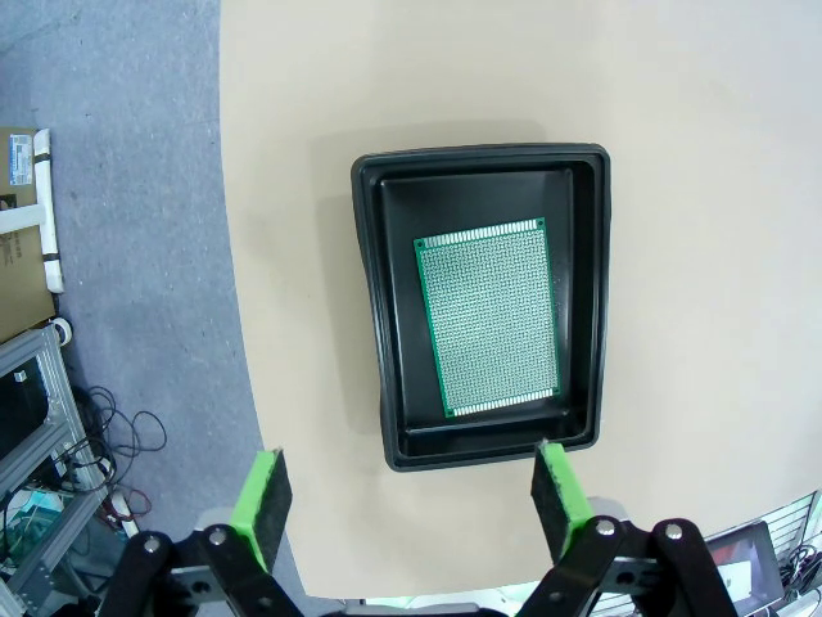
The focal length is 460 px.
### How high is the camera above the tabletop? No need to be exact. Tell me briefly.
It's 27cm up.

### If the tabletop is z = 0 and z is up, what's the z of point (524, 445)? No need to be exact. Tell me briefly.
It's 3cm up.

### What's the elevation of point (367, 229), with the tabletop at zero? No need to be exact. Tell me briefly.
It's 3cm up.

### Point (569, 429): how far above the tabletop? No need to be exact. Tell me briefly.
Its height is 2cm.

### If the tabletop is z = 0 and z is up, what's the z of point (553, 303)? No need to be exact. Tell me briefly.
Its height is 0cm.

